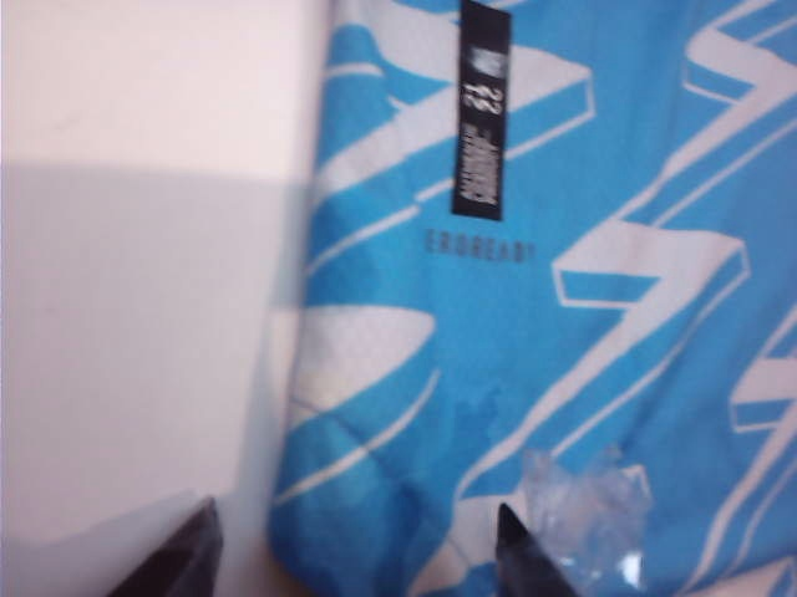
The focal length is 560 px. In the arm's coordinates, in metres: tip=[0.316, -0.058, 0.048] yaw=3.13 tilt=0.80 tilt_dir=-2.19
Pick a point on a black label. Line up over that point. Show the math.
Black label: at (481, 111)
Going straight down, the gripper lands at: (338, 517)
Offset right in the image ≈ 0.037 m
Offset up in the image ≈ 0.088 m
Image right, in the arm's axes = (cos(yaw), sin(yaw)) = (cos(3.13), sin(3.13)) = (-1.000, 0.012)
Image up, in the arm's axes = (-sin(yaw), cos(yaw)) = (-0.012, -1.000)
Move = offset right × image right + offset up × image up = 0.037 × (-1.000, 0.012) + 0.088 × (-0.012, -1.000) = (-0.038, -0.088) m
New position = tip + move = (0.316, -0.058) + (-0.038, -0.088) = (0.278, -0.146) m
Length of the move = √((-0.038)² + (-0.088)²) = 0.096 m
Lined up already (within 0.02 m)? 0.096 ≥ 0.02, so no
